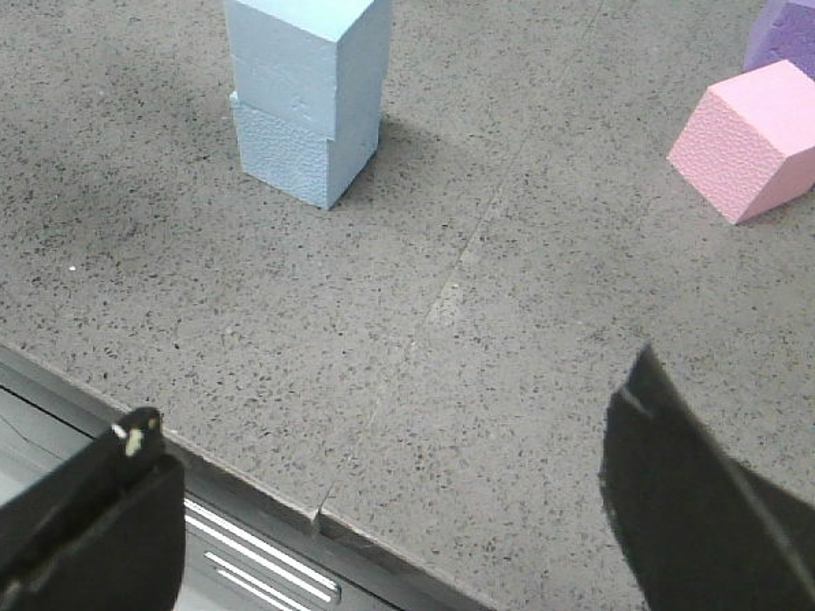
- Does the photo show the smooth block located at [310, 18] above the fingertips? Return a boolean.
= True
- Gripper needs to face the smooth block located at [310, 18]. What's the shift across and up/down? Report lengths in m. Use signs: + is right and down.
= -0.033, -0.069
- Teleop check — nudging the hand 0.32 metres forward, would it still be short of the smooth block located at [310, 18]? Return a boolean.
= False
